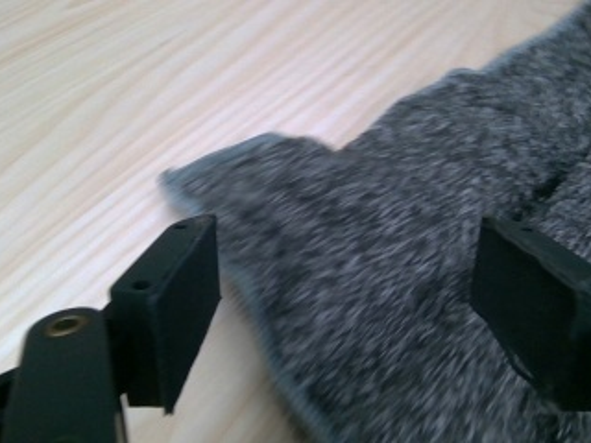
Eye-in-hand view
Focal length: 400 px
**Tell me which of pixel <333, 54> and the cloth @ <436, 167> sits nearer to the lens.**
the cloth @ <436, 167>

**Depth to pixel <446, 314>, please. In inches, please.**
5.0 in

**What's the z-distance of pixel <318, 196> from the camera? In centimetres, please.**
15.1 cm

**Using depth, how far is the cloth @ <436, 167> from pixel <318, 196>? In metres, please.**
0.053 m

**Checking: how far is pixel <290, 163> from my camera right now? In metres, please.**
0.162 m

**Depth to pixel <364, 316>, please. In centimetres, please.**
12.4 cm

